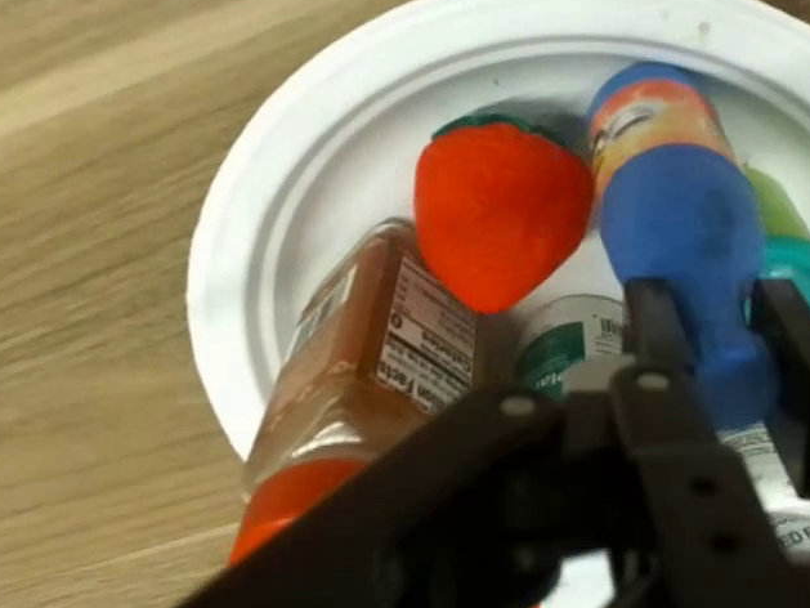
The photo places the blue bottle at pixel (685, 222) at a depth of 17.5 centimeters.
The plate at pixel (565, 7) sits 21.9 centimeters from the camera.
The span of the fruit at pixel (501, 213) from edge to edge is 4.3 centimeters.
